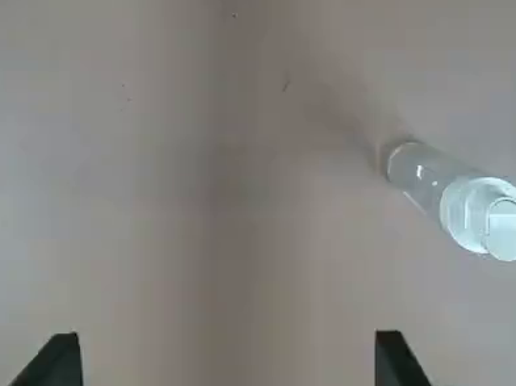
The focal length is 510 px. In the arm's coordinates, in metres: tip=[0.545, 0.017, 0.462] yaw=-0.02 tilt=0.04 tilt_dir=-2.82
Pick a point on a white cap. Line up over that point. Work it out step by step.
White cap: pixel (482, 208)
Going straight down, the gripper lands at: (270, 153)
Error right in the image ~ 0.159 m
Error up in the image ~ -0.013 m
Image right, in the arm's axes = (cos(yaw), sin(yaw)) = (cos(-0.02), sin(-0.02)) = (1.000, -0.020)
Image up, in the arm's axes = (-sin(yaw), cos(yaw)) = (0.020, 1.000)
Move = error right * image right + error up * image up = 0.159 * (1.000, -0.020) + (-0.013) * (0.020, 1.000) = (0.159, -0.016) m
Target = tip + move = (0.545, 0.017) + (0.159, -0.016) = (0.704, 0.001) m
Length of the move = sqrt(0.159**2 + (-0.016)**2) = 0.160 m
Lined up before the move (within 0.02 m)? 0.160 >= 0.02, so no
